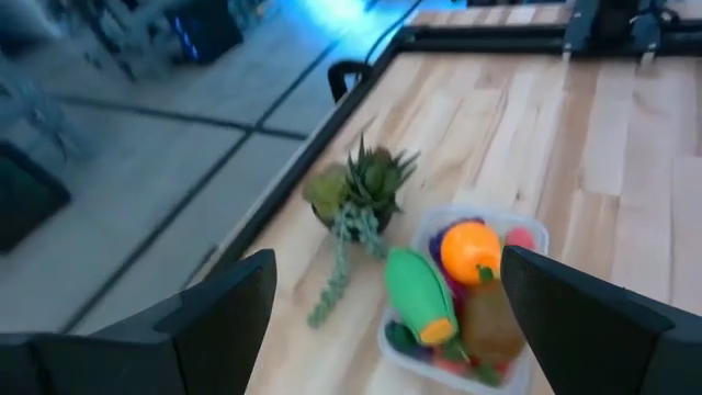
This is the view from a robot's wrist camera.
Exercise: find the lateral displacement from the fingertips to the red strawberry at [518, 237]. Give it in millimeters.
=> Right 143 millimeters
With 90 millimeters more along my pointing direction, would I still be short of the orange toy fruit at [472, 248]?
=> Yes
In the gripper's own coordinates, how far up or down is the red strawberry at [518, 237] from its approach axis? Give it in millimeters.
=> Down 91 millimeters
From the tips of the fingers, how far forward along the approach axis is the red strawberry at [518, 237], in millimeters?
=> 206 millimeters
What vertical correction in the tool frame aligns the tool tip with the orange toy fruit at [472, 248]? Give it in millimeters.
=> Down 84 millimeters
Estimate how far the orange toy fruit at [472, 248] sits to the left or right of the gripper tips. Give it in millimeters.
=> Right 88 millimeters
